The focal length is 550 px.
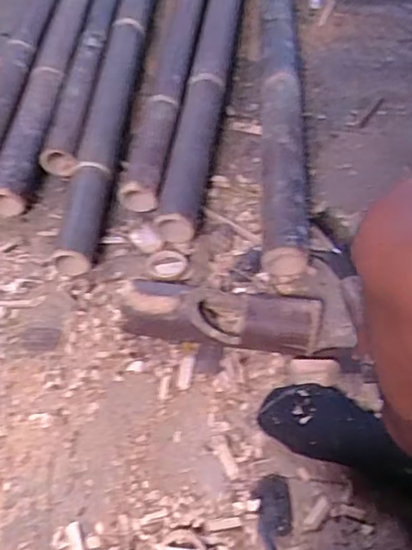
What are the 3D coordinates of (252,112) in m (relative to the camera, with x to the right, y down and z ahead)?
(0.091, -0.322, 1.096)

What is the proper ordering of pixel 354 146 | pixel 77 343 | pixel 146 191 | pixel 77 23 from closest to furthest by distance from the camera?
pixel 77 343 < pixel 146 191 < pixel 354 146 < pixel 77 23

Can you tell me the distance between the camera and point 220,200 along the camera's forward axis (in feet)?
3.189

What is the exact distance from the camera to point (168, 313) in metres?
0.785

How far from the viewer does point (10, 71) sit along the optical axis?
1079 millimetres

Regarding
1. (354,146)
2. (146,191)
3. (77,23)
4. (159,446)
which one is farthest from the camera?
(77,23)

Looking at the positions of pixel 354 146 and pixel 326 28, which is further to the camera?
pixel 326 28

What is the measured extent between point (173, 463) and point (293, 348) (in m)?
0.228

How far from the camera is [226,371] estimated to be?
2.575ft

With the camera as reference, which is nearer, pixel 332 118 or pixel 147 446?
pixel 147 446

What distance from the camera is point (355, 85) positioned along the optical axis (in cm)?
113.4

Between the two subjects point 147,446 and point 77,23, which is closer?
point 147,446

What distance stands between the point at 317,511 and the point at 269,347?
8.73 inches

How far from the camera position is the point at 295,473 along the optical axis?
0.708 metres

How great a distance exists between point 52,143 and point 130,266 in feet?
0.954

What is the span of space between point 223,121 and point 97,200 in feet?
1.063

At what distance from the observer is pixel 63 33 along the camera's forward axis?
1.200 m

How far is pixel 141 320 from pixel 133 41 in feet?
2.168

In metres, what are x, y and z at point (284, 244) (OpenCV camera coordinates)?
(0.116, -0.046, 0.821)

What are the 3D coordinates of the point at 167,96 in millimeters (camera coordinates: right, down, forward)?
(-71, -327, 1016)

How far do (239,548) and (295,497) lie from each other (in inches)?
3.62

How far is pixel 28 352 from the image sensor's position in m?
0.809

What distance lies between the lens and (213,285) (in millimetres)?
869
